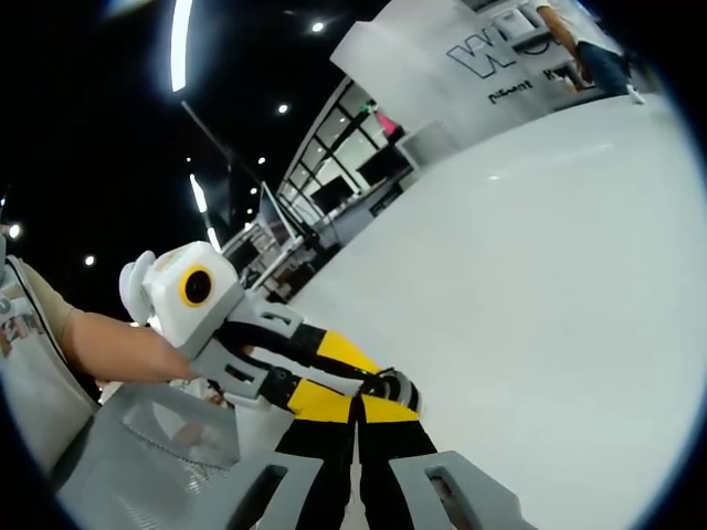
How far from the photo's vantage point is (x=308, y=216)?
472.6 cm

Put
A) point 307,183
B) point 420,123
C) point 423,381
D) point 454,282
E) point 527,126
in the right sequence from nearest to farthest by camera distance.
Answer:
point 423,381, point 454,282, point 527,126, point 420,123, point 307,183

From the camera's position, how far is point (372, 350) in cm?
21.8

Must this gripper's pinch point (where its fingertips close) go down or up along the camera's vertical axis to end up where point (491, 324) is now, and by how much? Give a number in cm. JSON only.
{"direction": "up", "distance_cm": 3.0}

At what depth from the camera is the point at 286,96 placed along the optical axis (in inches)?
92.72

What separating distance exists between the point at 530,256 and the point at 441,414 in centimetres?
15.0

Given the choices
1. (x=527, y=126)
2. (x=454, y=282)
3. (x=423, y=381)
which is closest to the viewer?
(x=423, y=381)

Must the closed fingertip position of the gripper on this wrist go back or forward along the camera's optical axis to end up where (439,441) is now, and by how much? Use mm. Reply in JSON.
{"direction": "back", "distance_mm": 23}

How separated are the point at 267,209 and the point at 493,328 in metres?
0.865

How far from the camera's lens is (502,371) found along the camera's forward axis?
4.40 inches

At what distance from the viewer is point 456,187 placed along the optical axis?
474mm

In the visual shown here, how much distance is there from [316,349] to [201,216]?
4269 millimetres

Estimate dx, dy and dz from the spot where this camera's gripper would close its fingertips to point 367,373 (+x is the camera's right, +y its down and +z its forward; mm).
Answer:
(3, -1, 18)

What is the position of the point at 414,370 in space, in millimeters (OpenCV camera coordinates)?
(44, 68, 163)

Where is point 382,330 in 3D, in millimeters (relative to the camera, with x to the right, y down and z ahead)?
(27, 52, 236)

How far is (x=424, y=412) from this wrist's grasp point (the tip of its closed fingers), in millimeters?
45

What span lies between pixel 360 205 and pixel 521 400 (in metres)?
2.117

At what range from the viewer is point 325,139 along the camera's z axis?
355.2 cm

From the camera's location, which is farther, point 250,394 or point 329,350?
point 329,350

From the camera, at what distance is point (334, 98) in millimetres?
2613

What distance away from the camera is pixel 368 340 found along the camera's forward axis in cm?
23.7

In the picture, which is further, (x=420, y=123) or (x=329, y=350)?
(x=420, y=123)

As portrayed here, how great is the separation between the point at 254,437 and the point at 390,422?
230 millimetres

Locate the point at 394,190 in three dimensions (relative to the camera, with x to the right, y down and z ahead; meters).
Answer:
(0.373, -0.867, 2.117)

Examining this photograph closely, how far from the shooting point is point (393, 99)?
6.159ft

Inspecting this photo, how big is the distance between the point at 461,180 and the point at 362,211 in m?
1.650

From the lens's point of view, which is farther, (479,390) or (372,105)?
(372,105)
